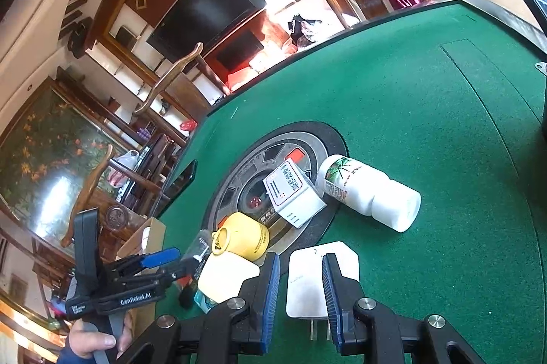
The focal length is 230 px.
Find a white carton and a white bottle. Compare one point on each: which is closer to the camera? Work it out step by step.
White carton: pixel (292, 194), depth ≈ 18.5 cm
White bottle: pixel (365, 188), depth ≈ 15.0 cm
Comparison: 15.0 < 18.5
Closer: white bottle
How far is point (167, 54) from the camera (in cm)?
184.0
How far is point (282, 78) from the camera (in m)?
0.47
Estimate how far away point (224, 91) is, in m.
1.06
